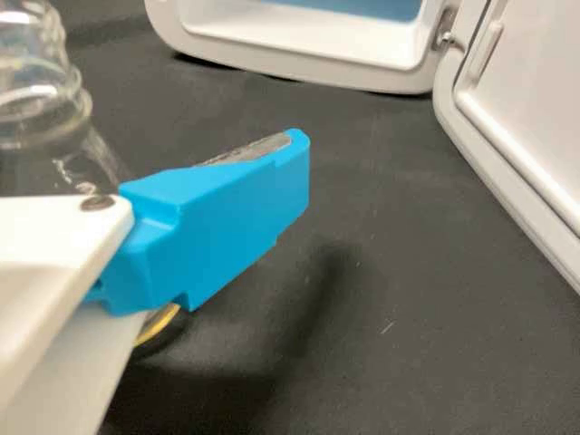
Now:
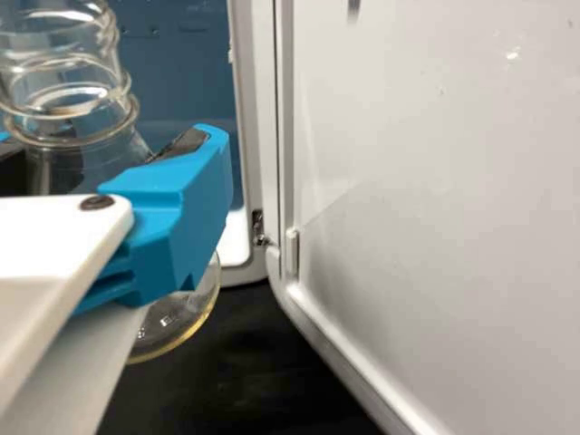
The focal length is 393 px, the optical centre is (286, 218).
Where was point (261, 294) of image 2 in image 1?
[417, 107]
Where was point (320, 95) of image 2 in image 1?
out of view
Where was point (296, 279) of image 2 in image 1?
[474, 85]
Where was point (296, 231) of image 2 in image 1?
[502, 24]
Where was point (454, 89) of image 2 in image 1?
out of view
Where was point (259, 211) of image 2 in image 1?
[454, 9]
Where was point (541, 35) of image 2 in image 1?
out of view
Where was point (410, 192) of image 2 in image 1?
out of view
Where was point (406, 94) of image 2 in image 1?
out of view
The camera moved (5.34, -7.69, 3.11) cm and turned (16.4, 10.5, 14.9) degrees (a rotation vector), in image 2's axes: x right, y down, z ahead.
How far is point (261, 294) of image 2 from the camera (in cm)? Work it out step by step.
Same point in image 1: (417, 107)
Lens distortion: small
With the camera's turn undone = (417, 107) rotated by (-16.4, -10.5, -14.9) degrees = (321, 205)
Parallax in y = 205 - 294 = -89 px
Pixels from centre = 205 - 218 = -13 px
Depth = (focal length · move down - pixels from centre · move ahead) / parallax = (393 · (-7.69) - (-13) · 3.11) / (-89) = (-3022.17 - (-40.43)) / (-89) = -2981.74 / (-89) = 33.5 cm
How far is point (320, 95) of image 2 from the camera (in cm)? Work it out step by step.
Same point in image 1: out of view, so can't triangulate
Depth ≈ 20.2 cm
